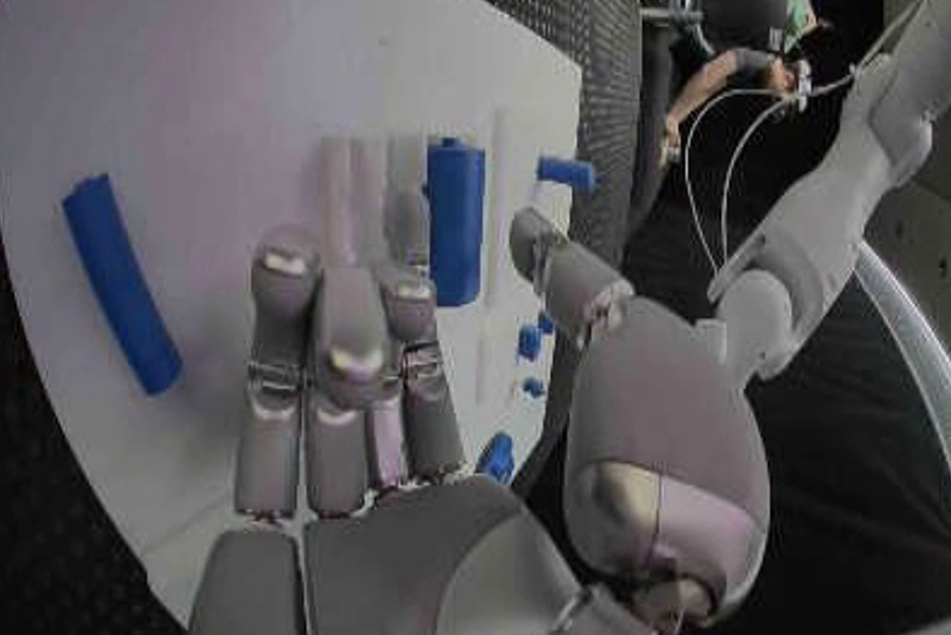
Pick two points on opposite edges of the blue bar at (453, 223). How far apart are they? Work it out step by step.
Real span ≈ 2.4 cm
Edges: (430, 223), (483, 223)
Apparent span = 483 − 430 = 53 px
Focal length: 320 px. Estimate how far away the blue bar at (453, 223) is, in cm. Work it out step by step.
Distance from the camera = focal length × real span ÷ apparent span = 320 × 2.4 ÷ 53 = 14.5 cm
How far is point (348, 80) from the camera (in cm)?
10.8
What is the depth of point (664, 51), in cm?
110.6
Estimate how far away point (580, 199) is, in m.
0.351
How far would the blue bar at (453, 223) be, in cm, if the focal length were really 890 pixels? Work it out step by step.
Distance from the camera = focal length × real span ÷ apparent span = 890 × 2.4 ÷ 53 = 40.3 cm
